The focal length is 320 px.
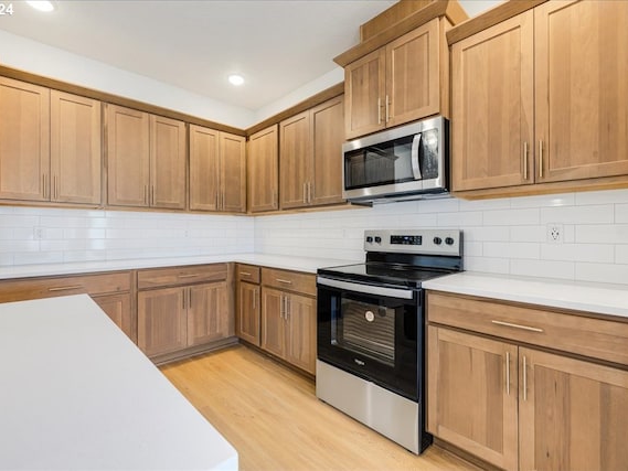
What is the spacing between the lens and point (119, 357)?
744mm

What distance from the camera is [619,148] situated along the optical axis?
4.57ft

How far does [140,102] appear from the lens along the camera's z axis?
297 centimetres

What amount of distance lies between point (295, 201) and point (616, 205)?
7.27 ft

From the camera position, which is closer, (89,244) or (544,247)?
(544,247)

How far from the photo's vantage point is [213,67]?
9.97 ft

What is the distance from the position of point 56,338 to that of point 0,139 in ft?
7.67

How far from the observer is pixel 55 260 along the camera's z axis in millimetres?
2769

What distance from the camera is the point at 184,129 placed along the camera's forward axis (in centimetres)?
326

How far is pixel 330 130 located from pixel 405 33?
0.89 meters

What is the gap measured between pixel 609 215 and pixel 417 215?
41.7 inches

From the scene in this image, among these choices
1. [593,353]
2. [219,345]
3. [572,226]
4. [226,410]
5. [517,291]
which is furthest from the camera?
[219,345]

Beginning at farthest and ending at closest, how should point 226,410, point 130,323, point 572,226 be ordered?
point 130,323 → point 226,410 → point 572,226

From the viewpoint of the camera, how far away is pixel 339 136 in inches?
104

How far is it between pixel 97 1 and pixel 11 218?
1771 millimetres

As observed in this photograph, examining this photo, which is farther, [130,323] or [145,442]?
[130,323]

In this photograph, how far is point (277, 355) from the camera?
282 cm

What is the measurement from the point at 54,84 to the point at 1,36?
1.72 ft

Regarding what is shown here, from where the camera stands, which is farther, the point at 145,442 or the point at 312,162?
the point at 312,162

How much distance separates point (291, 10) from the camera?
7.35 feet

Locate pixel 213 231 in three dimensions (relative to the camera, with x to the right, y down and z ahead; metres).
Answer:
(-1.18, -0.05, 3.80)

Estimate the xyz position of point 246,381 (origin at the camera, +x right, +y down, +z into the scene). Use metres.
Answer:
(-0.54, 1.17, 2.59)

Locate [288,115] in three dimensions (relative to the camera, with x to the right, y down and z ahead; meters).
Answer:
(-0.24, -1.15, 3.09)
